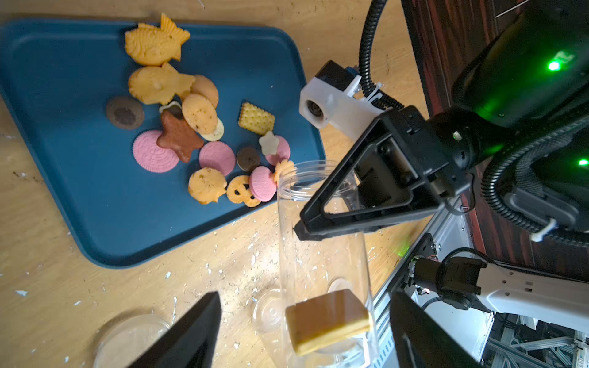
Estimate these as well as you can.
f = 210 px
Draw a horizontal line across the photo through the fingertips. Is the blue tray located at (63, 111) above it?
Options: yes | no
yes
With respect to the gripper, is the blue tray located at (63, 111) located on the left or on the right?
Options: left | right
left
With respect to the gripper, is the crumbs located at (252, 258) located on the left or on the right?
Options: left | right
left
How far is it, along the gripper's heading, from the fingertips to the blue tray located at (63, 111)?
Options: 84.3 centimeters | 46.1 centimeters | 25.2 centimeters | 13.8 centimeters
13.8 centimeters
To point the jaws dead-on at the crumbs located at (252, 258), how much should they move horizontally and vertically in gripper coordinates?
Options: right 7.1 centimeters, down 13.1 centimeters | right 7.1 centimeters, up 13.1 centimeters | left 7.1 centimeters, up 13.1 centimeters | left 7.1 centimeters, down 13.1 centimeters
left 7.1 centimeters, down 13.1 centimeters
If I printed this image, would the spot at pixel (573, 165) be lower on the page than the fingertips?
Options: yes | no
no
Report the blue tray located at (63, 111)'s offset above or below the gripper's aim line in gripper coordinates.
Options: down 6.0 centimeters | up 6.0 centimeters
up 6.0 centimeters
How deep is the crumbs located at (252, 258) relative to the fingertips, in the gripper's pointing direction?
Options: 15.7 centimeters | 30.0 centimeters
15.7 centimeters
